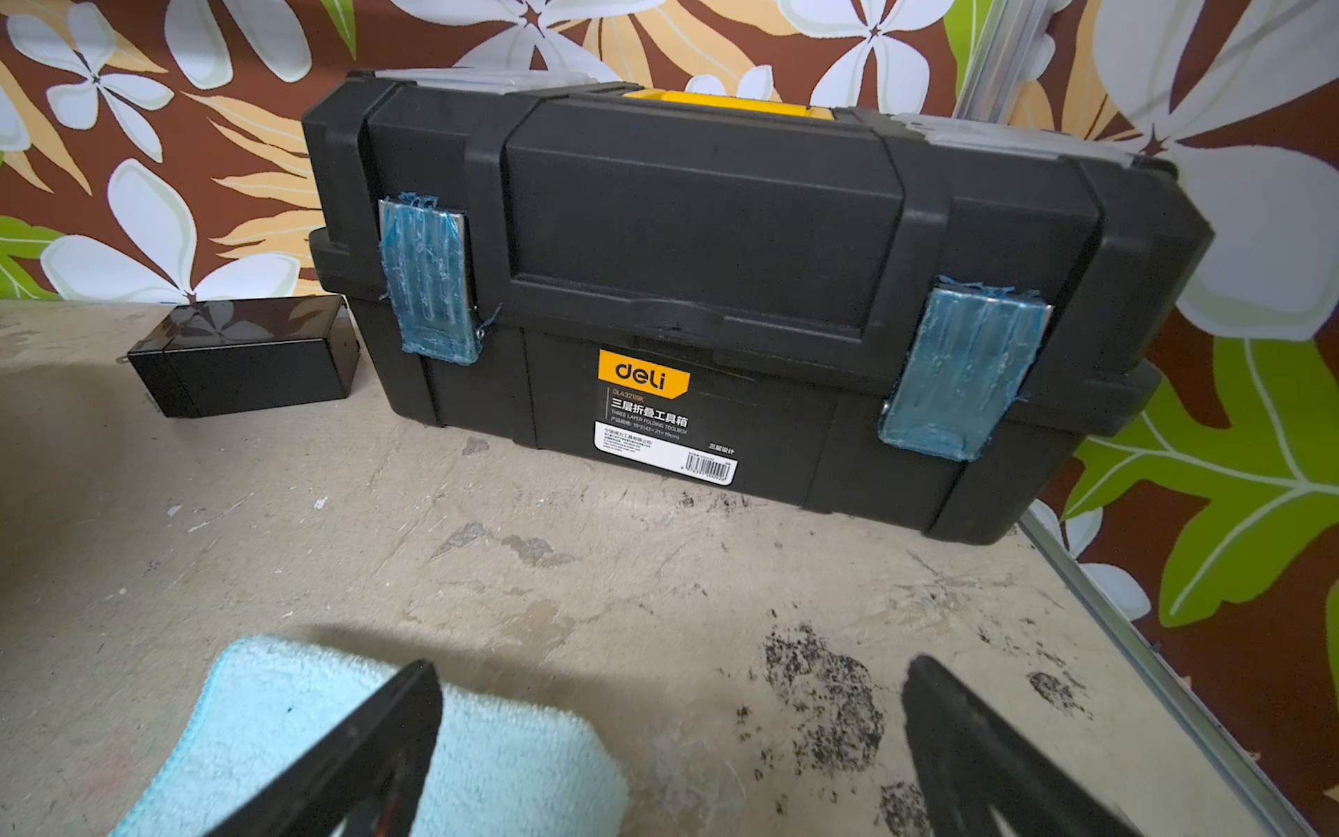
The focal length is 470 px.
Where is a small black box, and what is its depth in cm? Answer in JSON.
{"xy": [230, 356], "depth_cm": 29.5}
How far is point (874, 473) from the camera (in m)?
0.255
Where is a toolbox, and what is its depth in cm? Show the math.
Position in the image: (844, 309)
Edge pixels: (310, 236), (1142, 357)
Apparent size = sqrt((1142 - 310)^2 + (357 - 236)^2) = 841 px
True size: about 39.6 cm
Depth = focal length * true size / apparent size = 470 * 39.6 / 841 = 22.1 cm
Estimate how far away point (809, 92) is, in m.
0.405
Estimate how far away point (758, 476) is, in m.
0.274
